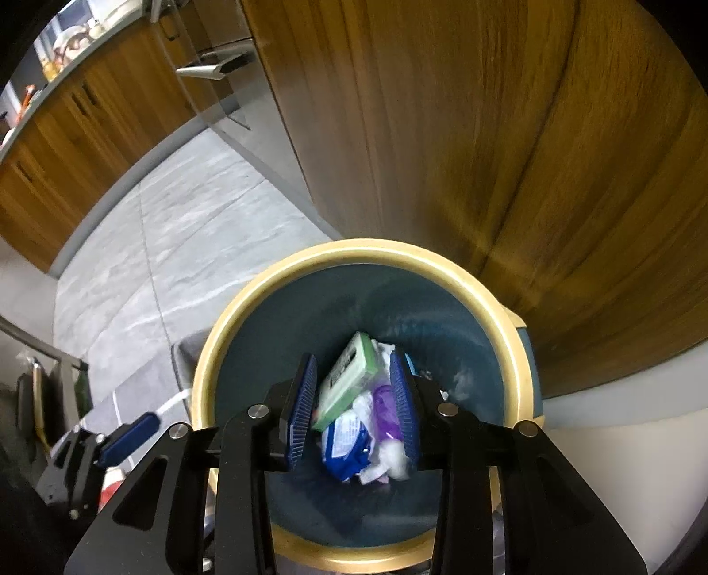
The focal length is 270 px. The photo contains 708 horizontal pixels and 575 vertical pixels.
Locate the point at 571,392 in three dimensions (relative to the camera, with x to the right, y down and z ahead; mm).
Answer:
(186, 86, 166)

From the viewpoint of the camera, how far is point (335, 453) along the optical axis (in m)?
0.278

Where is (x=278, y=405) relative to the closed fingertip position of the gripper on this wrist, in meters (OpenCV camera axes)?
(-0.026, 0.001, -0.047)

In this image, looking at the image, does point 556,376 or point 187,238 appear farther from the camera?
point 187,238

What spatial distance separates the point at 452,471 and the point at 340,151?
0.274 meters

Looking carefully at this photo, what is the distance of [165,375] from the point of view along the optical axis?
232 mm

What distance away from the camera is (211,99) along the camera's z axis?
54.4 cm

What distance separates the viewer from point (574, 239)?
104 millimetres

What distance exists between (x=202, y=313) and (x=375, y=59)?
57.9cm

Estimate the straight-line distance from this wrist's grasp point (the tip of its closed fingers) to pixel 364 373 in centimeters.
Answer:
16.9

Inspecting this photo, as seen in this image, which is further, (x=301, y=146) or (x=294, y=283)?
(x=301, y=146)

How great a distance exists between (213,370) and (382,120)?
0.786 feet

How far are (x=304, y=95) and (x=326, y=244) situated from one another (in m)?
0.159

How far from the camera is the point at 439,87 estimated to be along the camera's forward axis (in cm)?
11.0

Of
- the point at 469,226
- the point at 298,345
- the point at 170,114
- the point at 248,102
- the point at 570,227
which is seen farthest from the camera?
the point at 170,114

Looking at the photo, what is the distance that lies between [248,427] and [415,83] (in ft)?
0.587

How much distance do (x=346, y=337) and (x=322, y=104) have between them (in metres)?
0.265

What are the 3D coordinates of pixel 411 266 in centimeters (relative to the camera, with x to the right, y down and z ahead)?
(4.5, -2.0, 21.0)

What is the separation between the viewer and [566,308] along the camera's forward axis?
0.135m

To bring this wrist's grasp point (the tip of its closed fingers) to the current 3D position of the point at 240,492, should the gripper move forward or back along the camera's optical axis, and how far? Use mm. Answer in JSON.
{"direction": "back", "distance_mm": 84}

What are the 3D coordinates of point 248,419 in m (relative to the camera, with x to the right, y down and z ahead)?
(-0.032, 0.038, 0.070)

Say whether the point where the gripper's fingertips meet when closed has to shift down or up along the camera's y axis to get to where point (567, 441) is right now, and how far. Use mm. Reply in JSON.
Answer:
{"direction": "down", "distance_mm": 79}

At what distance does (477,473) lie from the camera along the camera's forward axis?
0.051 metres

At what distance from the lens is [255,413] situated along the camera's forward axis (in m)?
0.074

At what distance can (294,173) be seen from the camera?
421mm

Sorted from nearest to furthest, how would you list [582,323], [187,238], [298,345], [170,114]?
[582,323]
[298,345]
[187,238]
[170,114]

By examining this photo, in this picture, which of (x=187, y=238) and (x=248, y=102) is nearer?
(x=248, y=102)
